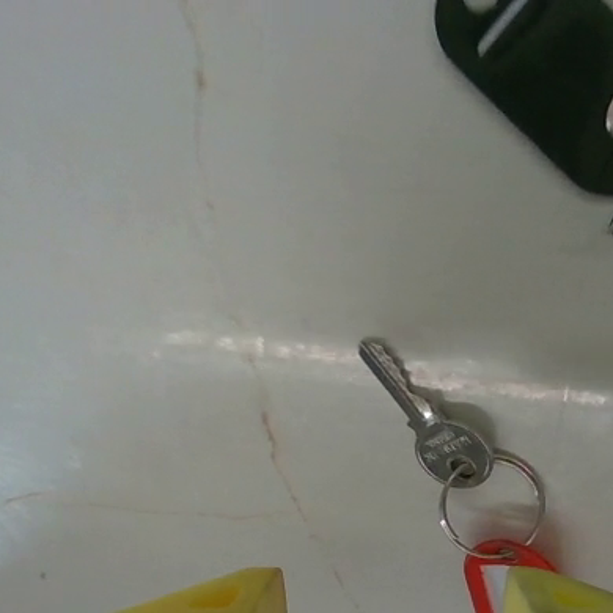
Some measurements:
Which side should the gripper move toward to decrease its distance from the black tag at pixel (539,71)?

right

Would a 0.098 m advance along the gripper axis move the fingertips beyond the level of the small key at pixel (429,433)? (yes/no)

yes

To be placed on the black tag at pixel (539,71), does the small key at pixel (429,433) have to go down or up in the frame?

up

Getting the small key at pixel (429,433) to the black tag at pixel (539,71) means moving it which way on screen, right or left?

right

